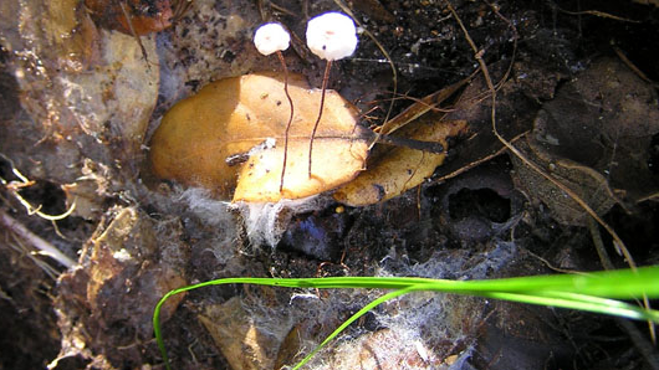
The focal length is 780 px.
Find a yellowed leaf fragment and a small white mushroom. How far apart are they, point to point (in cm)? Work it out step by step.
Yellowed leaf fragment: at (258, 139), depth ≈ 14.8 cm
Small white mushroom: at (266, 47), depth ≈ 14.2 cm
Offset in the image plane ≈ 1.7 cm
Depth offset = 14.8 - 14.2 = 0.6 cm
Straight-line distance = √(offset in the image plane² + depth offset²) = √(1.7² + 0.6²) = 1.8 cm
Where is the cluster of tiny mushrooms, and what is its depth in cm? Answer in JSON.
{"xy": [321, 45], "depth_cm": 13.5}
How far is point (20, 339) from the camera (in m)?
0.180
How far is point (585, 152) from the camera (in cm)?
14.0
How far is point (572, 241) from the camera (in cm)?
14.3
